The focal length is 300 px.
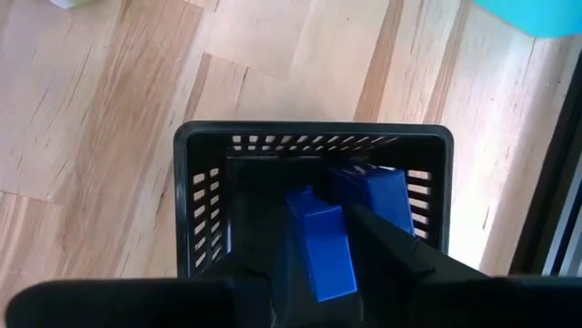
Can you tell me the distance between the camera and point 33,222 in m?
0.146

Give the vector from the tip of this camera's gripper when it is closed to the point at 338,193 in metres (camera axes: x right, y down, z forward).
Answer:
(0.010, -0.004, 0.033)

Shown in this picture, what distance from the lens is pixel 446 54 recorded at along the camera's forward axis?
0.592 ft

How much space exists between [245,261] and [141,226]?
4.58 inches

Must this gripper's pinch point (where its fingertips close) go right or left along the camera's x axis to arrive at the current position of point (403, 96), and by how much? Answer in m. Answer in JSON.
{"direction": "right", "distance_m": 0.054}

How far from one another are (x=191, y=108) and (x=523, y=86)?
0.210 m

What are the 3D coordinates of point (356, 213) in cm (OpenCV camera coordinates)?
(1.9, 1.6, 9.5)

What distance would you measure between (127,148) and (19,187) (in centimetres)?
5.3

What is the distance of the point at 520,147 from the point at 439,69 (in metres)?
0.079

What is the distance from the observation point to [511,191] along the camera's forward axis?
197mm

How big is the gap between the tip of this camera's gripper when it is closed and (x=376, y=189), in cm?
2.1

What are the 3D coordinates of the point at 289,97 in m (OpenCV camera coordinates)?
(-0.004, -0.037, 0.165)

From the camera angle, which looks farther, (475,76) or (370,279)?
(475,76)

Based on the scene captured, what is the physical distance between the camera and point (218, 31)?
0.511ft

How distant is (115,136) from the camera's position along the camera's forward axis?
0.492 ft

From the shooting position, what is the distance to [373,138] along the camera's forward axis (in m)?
0.125

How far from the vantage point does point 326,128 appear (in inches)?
4.51

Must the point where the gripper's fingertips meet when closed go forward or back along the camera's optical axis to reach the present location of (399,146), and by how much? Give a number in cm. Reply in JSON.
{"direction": "forward", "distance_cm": 3.0}

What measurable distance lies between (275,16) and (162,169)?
103 mm

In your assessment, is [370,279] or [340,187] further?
[340,187]

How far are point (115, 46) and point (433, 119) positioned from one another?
18.2 centimetres

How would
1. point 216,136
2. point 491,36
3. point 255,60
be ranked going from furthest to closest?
point 491,36 → point 255,60 → point 216,136

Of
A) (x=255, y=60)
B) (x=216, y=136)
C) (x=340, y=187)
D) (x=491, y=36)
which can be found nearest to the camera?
(x=216, y=136)

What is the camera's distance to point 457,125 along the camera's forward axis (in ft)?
0.609

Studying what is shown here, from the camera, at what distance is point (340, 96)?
6.72 inches

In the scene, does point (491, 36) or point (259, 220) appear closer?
point (259, 220)

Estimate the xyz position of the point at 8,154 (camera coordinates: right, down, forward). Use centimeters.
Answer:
(-14.0, -0.5, 14.2)
